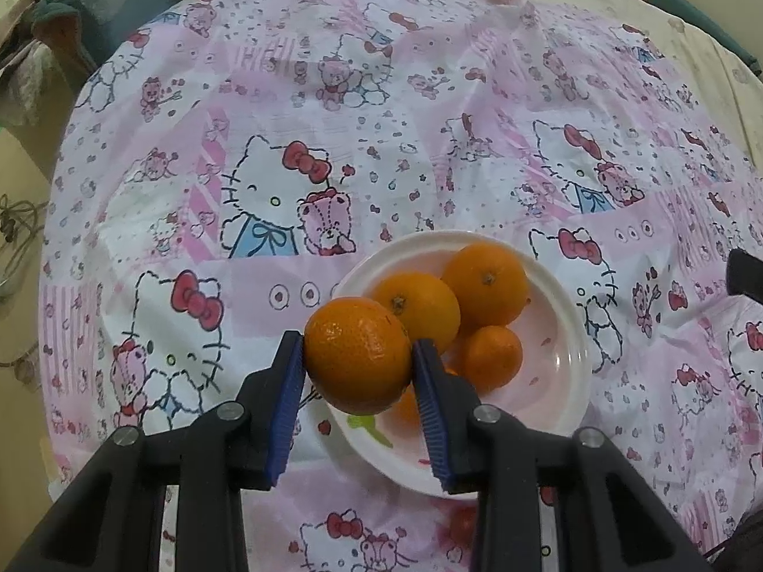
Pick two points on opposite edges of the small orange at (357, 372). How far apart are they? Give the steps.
Real size: about 3.9 cm
Opposite edges: (357, 297), (357, 414)
Apparent size = 414 - 297 = 117 px
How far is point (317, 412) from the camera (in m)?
0.214
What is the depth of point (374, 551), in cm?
16.7
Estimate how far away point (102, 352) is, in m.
0.216
